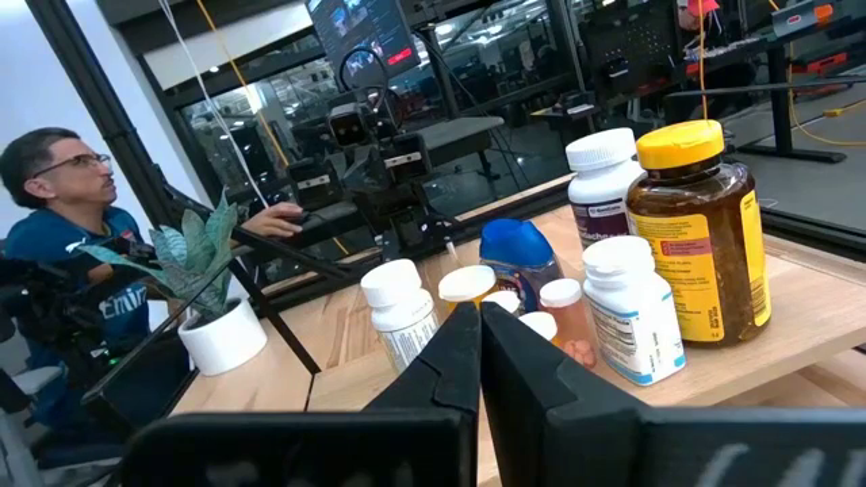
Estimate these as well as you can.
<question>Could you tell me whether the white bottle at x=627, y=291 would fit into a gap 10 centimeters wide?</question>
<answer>yes</answer>
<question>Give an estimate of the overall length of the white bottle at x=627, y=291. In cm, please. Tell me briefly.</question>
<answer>8.9 centimeters.</answer>
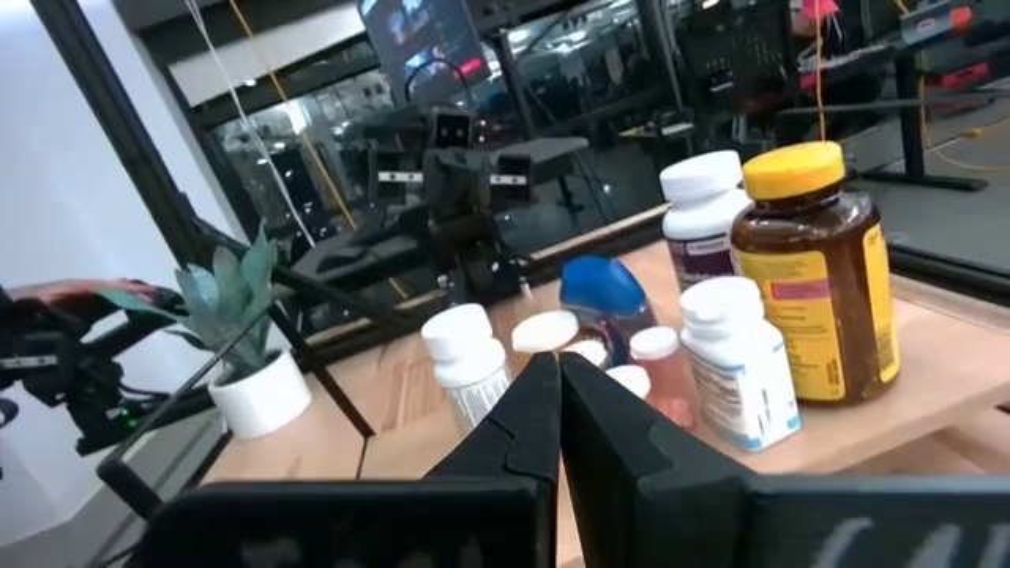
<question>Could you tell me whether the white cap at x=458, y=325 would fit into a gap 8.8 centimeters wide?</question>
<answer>yes</answer>
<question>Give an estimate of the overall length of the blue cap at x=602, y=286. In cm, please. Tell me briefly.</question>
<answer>5.5 centimeters.</answer>
